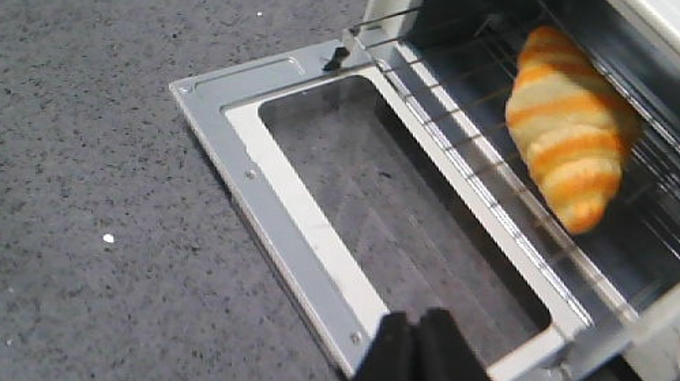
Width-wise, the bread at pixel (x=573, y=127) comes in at 6.7 cm.
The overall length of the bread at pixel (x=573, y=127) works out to 10.3 cm.
